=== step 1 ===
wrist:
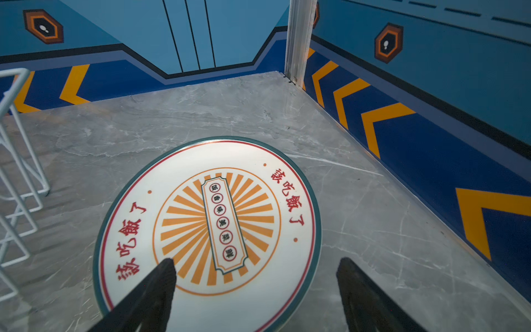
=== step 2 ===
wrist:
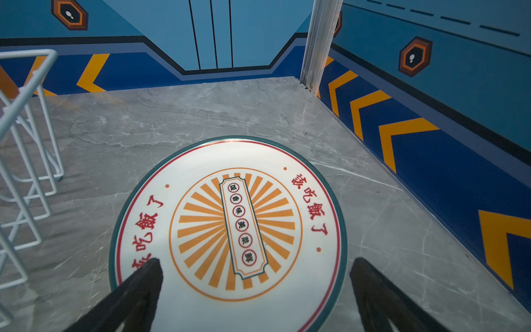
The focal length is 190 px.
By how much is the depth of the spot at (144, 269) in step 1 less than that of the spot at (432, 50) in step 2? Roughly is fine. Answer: 101 mm
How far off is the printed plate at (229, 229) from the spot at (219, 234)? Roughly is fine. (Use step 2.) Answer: approx. 9 mm
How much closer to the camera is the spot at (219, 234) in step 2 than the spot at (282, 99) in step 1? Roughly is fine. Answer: 211 mm
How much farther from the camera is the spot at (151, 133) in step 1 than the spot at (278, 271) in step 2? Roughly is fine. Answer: 159 mm
